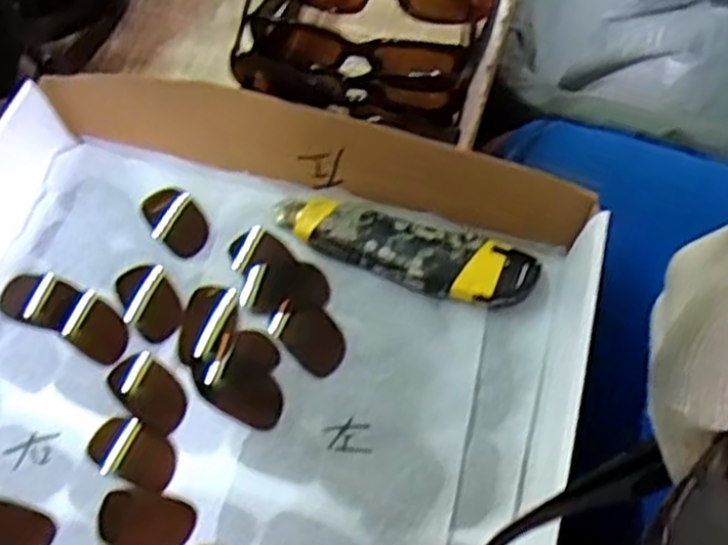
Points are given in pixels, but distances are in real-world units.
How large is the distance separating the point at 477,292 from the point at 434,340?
0.120 feet

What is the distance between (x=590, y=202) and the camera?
1.343ft

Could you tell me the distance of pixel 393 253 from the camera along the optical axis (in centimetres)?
44.0

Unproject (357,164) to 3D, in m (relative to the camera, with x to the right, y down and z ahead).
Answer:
(-0.004, -0.065, 0.458)

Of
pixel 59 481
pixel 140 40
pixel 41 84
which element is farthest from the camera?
pixel 140 40

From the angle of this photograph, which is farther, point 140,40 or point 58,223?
point 140,40

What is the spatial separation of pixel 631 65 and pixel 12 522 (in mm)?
848

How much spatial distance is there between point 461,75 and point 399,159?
0.261ft

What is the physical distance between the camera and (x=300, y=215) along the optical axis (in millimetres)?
461

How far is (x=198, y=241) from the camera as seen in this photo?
46.7cm

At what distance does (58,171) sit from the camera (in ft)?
1.549

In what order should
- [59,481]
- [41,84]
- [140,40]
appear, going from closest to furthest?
[59,481], [41,84], [140,40]

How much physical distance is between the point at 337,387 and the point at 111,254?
161mm

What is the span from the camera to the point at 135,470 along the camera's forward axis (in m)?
0.411

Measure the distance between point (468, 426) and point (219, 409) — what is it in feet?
0.449

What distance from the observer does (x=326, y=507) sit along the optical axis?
0.400 meters

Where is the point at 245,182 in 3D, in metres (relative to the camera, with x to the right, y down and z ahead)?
(-0.075, -0.056, 0.479)

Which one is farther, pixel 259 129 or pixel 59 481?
pixel 259 129

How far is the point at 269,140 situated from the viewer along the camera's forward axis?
46.3 centimetres

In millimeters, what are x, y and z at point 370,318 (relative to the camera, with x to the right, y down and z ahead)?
(4, 26, 438)

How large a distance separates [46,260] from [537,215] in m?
0.291

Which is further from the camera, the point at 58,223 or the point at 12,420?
the point at 58,223

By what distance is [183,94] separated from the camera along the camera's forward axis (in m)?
0.454
